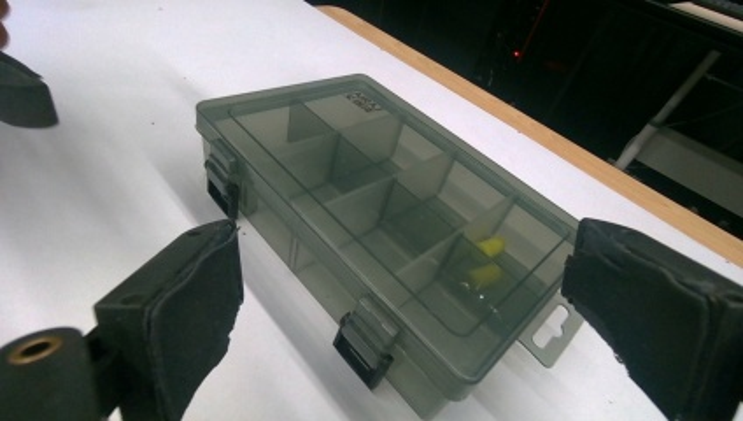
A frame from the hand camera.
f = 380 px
What is the length of the compartment box at its widest or tallest, whichever is longer? 21.3 centimeters.
